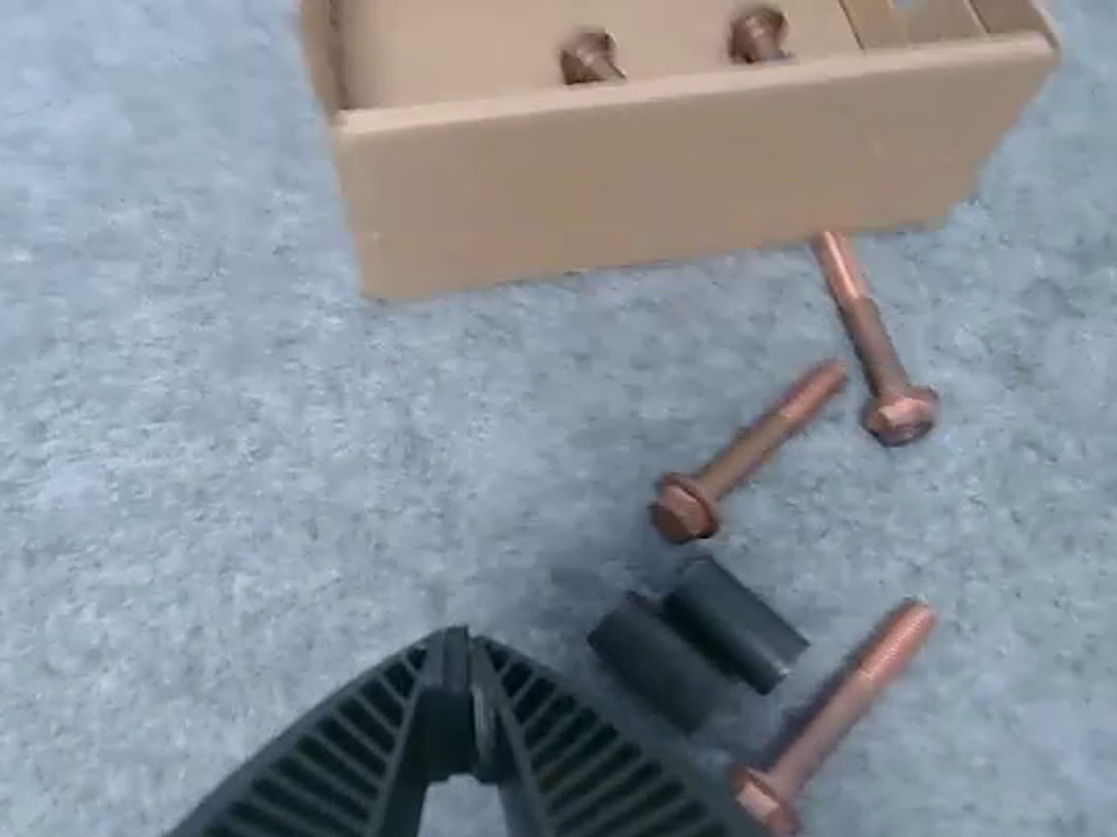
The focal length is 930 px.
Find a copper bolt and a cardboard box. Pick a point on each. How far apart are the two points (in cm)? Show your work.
Copper bolt: at (684, 512), depth: about 24.2 cm
Cardboard box: at (481, 170), depth: about 24.3 cm
Offset in the image plane: about 10.3 cm
Depth offset = 24.3 - 24.2 = 0.1 cm
Distance = sqrt(offset in the image plane^2 + depth offset^2) = sqrt(10.3^2 + 0.1^2) = 10.3 cm
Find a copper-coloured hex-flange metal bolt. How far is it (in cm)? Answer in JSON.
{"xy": [900, 413], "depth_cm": 25.7}
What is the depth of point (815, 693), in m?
0.240
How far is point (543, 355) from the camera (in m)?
0.280
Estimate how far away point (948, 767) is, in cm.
23.3
